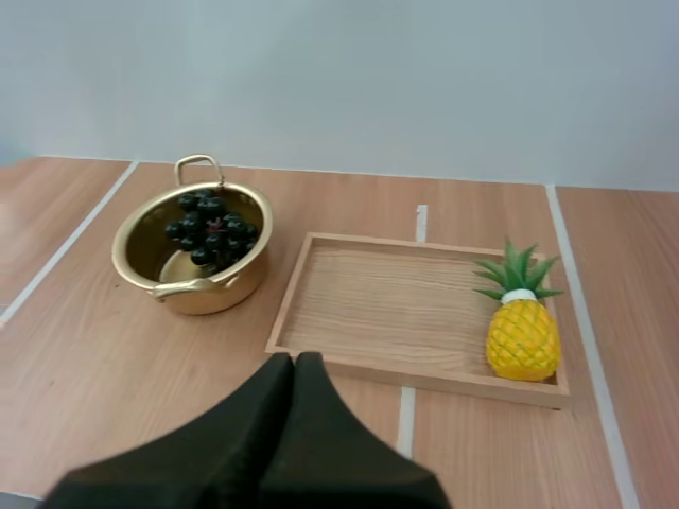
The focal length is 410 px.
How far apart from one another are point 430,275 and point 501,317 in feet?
0.36

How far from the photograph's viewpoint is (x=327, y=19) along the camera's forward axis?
440 mm

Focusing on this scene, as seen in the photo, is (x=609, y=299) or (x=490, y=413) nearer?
(x=490, y=413)

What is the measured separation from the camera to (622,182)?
0.52 meters

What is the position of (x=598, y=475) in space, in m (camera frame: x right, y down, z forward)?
(0.197, 0.167, 0.312)

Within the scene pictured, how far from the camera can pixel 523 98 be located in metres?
0.47

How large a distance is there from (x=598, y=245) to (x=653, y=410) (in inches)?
7.64

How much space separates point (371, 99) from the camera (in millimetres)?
500

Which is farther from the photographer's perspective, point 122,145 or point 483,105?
point 122,145

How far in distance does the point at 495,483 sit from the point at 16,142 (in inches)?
32.41

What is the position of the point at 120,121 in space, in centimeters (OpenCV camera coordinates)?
(-32.3, -20.1, 59.4)

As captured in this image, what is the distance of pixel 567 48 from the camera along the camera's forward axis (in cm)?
41.9

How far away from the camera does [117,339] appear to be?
0.42m

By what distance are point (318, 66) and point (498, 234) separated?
0.29 meters

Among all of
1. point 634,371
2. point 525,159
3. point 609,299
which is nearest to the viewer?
point 634,371

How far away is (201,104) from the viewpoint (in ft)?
1.80

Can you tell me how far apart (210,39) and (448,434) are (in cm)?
49.1

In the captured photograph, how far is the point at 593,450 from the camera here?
0.32 meters

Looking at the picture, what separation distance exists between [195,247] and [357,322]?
18.8cm

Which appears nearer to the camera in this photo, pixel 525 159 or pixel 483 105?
pixel 483 105

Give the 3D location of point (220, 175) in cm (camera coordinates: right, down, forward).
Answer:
(-14.3, -9.8, 48.2)

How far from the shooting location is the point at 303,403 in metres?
0.08

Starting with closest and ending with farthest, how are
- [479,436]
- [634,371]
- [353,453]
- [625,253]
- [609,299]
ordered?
1. [353,453]
2. [479,436]
3. [634,371]
4. [609,299]
5. [625,253]
